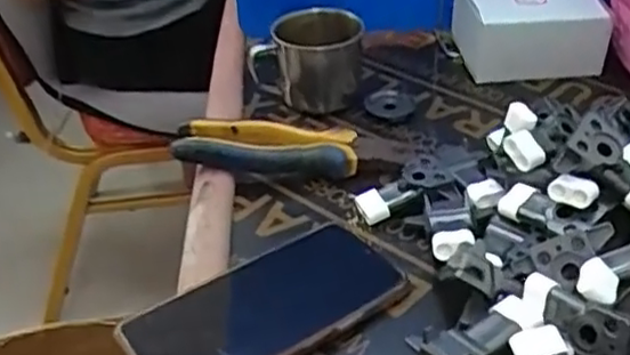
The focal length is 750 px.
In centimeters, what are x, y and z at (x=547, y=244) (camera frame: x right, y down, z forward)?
(13.0, 3.8, 41.7)

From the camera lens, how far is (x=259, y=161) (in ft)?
1.79

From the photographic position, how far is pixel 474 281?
0.41 meters

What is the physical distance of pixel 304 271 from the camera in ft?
1.54

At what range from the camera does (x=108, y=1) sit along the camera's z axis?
3.299 feet

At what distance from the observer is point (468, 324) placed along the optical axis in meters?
0.40

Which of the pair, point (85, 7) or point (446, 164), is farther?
point (85, 7)

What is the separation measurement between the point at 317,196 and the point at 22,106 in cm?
71.3

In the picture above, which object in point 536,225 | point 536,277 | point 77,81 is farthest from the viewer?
point 77,81

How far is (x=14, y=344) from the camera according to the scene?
69.3 centimetres

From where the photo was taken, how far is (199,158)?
553mm

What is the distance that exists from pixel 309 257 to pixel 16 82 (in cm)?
77.0

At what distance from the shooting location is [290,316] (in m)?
0.48

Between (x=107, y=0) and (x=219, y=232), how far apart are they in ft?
2.00

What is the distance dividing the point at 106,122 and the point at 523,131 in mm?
781

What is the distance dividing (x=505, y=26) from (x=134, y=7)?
568 mm

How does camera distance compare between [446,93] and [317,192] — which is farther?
[446,93]

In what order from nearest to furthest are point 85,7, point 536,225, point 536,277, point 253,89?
1. point 536,277
2. point 536,225
3. point 253,89
4. point 85,7

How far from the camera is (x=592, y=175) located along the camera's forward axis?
438 mm

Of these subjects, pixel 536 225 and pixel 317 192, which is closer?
pixel 536 225

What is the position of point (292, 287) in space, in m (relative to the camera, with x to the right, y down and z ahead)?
(-0.014, 0.068, 0.469)

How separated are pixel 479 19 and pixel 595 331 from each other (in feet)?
1.12

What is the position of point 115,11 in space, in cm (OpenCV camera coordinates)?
(-27.3, -22.7, 103.1)
